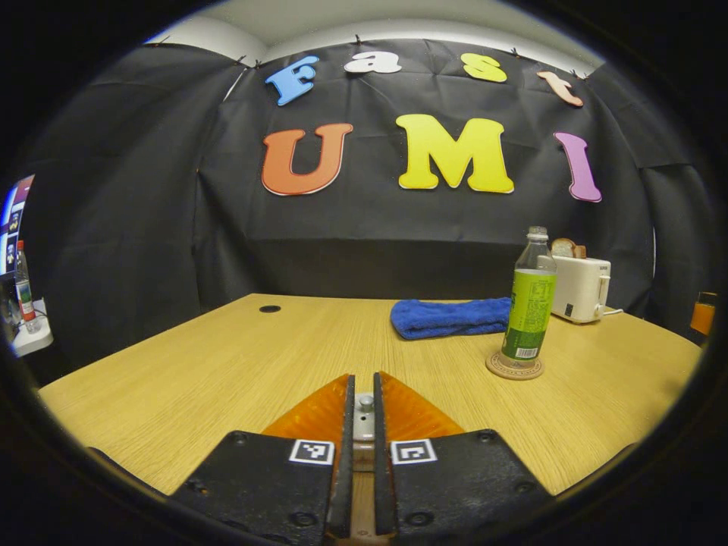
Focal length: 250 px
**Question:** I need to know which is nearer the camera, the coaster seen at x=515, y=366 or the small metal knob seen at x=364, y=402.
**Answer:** small metal knob

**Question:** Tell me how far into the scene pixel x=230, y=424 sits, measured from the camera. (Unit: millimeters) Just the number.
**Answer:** 155

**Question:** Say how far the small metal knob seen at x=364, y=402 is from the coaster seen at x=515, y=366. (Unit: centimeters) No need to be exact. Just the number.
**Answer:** 24

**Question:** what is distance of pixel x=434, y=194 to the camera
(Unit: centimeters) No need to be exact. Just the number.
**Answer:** 61

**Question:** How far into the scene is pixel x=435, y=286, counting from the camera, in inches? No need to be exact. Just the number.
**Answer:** 25

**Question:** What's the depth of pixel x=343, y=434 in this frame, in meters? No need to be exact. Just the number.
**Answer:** 0.08

